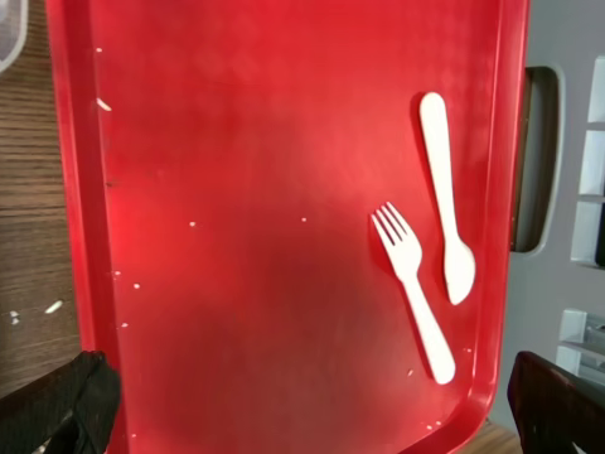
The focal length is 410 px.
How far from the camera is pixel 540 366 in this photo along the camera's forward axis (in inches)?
3.23

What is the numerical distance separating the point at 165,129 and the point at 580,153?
290 millimetres

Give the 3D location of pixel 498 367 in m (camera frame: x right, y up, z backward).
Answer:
(0.164, -0.117, -0.335)

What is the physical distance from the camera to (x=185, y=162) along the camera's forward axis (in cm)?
18.6

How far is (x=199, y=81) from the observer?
185mm

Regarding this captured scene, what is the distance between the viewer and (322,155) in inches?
8.89

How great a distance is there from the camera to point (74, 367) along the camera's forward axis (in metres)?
0.082

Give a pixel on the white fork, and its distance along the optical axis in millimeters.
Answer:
(416, 296), 280 millimeters

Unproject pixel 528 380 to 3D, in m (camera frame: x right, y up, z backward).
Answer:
(0.049, -0.033, -0.086)

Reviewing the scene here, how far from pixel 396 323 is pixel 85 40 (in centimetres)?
23.5

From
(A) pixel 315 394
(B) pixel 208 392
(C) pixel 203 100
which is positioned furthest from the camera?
(A) pixel 315 394

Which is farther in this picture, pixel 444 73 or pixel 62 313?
pixel 444 73

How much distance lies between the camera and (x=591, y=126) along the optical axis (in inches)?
11.33

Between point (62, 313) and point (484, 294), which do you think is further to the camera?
point (484, 294)

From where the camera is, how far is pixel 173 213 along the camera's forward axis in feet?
0.612

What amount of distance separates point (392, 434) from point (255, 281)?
0.559 ft

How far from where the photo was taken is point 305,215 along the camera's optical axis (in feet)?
0.738

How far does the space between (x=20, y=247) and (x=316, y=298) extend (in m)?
0.144
